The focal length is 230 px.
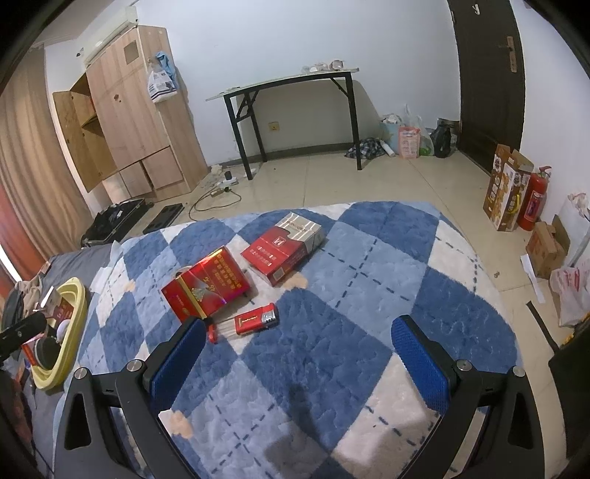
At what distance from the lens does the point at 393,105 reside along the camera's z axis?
1.446 m

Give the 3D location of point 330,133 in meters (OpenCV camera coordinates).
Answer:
(0.267, -0.993, 1.705)

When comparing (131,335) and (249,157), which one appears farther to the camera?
(249,157)

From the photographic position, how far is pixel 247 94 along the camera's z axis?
1.414m

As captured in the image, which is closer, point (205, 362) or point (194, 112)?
point (205, 362)

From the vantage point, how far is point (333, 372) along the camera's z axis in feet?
0.560

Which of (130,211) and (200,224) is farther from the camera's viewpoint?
(130,211)

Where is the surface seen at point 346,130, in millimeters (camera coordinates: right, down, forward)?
(395, -1010, 1673)

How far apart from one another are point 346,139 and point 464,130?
1093 mm

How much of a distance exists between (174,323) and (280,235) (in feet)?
0.567

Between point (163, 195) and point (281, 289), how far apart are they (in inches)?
78.48

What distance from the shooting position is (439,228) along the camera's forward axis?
25.1 cm

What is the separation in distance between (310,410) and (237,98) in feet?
6.556

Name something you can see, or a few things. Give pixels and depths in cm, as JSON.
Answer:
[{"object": "blue checked blanket", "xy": [332, 332], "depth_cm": 19.5}, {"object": "red lighter", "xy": [256, 319], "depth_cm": 21.4}]

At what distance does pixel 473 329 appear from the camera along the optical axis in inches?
6.01

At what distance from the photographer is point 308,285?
236mm

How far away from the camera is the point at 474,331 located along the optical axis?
151mm

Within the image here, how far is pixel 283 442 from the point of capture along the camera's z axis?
0.447 feet
